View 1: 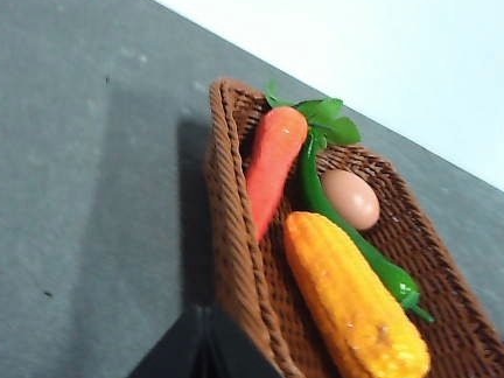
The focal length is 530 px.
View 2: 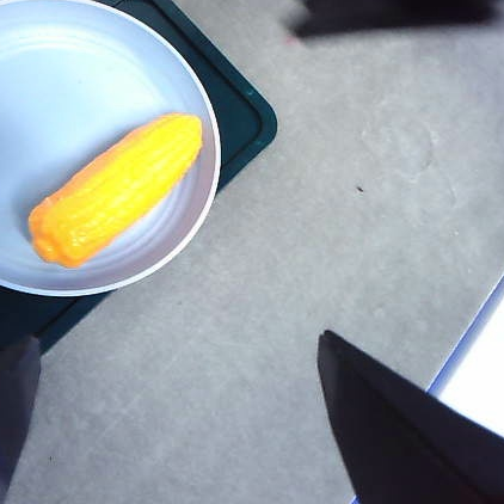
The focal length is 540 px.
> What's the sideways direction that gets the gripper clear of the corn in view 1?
left
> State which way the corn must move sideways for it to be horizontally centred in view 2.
right
